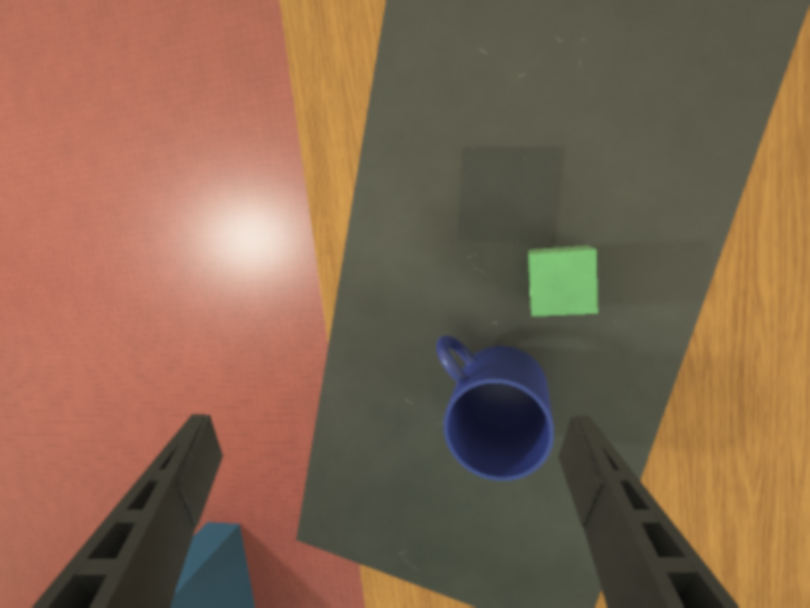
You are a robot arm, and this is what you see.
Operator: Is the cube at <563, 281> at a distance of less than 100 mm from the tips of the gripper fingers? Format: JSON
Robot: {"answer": false}
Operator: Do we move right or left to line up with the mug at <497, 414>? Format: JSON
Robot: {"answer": "right"}
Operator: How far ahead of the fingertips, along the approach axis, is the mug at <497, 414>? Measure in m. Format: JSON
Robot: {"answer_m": 0.218}
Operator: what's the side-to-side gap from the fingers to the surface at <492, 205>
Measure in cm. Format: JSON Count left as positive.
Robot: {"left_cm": -8.4}
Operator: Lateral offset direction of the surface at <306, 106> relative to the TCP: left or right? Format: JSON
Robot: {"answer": "left"}
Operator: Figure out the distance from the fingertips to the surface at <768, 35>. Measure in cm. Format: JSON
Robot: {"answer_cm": 41.6}
